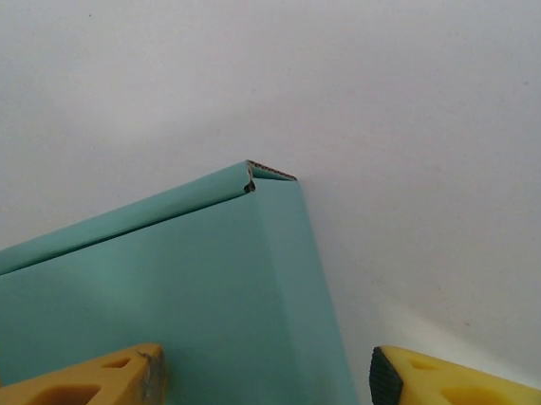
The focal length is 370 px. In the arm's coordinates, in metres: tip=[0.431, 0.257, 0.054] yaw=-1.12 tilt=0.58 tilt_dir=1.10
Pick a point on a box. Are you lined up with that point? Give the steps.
Box: pixel (203, 269)
Where the gripper would land: (269, 367)
Offset right in the picture ≈ -0.015 m
Offset up in the picture ≈ 0.025 m
Picture right, in the arm's axes = (cos(yaw), sin(yaw)) = (cos(-1.12), sin(-1.12)) = (0.436, -0.900)
Picture up, in the arm's axes = (-sin(yaw), cos(yaw)) = (0.900, 0.436)
Move = offset right * picture right + offset up * picture up = -0.015 * (0.436, -0.900) + 0.025 * (0.900, 0.436) = (0.016, 0.024) m
New position = tip + move = (0.431, 0.257) + (0.016, 0.024) = (0.447, 0.281) m
Distance to move = sqrt(0.016^2 + 0.024^2) = 0.029 m
Lined up (within 0.02 m)? 0.029 >= 0.02, so no
